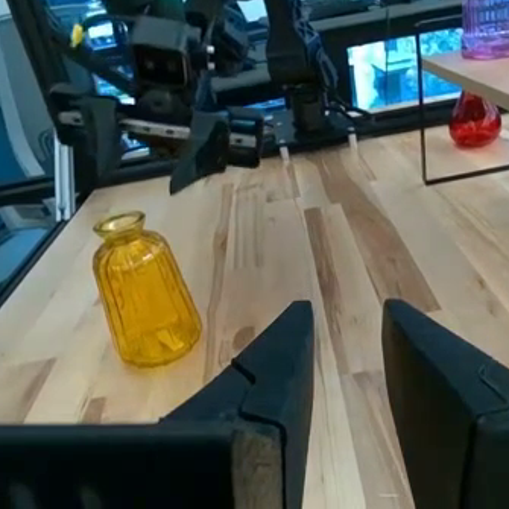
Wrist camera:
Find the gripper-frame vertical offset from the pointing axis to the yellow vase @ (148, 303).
11.2 centimeters down.

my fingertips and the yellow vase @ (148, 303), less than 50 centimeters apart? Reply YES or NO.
YES.

